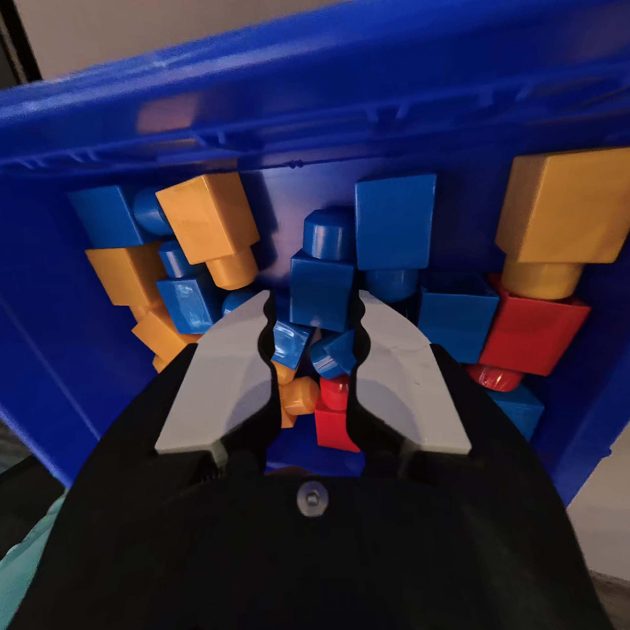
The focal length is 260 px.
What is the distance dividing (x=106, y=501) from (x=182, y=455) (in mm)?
14

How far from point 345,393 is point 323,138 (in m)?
0.14

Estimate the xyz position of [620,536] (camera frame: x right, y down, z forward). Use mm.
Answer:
(248, 180, 215)

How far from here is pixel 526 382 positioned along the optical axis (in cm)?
15.3

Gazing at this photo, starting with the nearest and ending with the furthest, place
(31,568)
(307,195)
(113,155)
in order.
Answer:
(113,155) < (307,195) < (31,568)

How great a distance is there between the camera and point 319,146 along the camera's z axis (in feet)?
0.30

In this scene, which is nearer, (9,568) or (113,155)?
(113,155)

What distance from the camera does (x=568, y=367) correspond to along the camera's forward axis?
0.12m

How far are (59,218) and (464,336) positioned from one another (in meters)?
0.23

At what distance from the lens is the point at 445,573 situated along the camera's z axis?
0.133 feet

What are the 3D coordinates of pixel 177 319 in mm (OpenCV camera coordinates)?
(-88, 3, 169)

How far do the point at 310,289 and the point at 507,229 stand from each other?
0.09 metres

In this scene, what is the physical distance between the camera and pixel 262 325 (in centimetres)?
10.0

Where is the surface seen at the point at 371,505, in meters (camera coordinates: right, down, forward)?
(0.010, 0.035, 0.048)

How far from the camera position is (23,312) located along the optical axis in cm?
14.0

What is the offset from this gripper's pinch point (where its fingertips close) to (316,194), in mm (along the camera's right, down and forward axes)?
(1, -55, 1)

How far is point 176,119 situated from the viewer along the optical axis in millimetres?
62

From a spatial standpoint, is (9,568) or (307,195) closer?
(307,195)

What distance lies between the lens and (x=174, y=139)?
7.5 cm

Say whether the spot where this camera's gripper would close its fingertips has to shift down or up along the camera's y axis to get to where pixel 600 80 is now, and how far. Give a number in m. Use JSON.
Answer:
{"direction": "up", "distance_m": 0.035}

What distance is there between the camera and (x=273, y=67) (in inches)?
1.68

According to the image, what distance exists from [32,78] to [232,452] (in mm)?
243

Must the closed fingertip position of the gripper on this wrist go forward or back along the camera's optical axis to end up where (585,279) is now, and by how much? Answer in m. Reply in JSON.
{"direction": "back", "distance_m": 0.027}

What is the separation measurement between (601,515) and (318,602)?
0.30 meters

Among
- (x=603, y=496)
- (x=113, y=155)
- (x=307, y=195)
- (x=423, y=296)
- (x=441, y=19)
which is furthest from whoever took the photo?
(x=603, y=496)

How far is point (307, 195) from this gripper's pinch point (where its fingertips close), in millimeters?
55
